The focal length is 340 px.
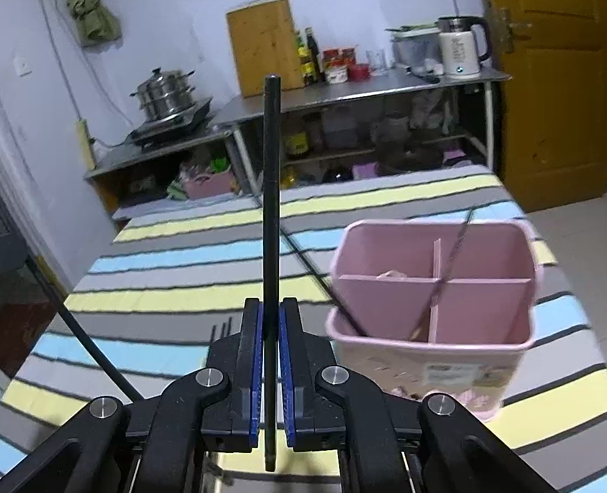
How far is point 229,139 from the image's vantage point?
4.069 feet

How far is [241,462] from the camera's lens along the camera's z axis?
0.846ft

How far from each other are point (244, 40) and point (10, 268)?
5.217 ft

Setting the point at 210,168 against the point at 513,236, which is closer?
the point at 513,236

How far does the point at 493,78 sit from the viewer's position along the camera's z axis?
101.1 cm

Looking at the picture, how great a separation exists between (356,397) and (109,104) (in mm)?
1882

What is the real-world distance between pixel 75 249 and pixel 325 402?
61.32 inches

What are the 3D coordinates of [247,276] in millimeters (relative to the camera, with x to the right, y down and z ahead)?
(-77, 42, 472)

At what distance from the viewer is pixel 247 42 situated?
4.506ft

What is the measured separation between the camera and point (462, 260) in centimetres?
25.9

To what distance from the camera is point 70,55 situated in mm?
1143

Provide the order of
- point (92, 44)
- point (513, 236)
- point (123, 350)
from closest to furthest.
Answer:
point (513, 236) → point (123, 350) → point (92, 44)

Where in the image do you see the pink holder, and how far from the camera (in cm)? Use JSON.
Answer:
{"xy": [433, 294], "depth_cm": 23.3}

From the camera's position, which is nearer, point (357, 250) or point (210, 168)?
point (357, 250)

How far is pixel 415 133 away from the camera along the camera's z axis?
146.9 centimetres

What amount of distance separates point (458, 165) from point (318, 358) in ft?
4.29

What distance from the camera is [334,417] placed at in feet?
0.24

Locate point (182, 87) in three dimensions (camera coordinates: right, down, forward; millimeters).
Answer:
(-512, -684, 1294)
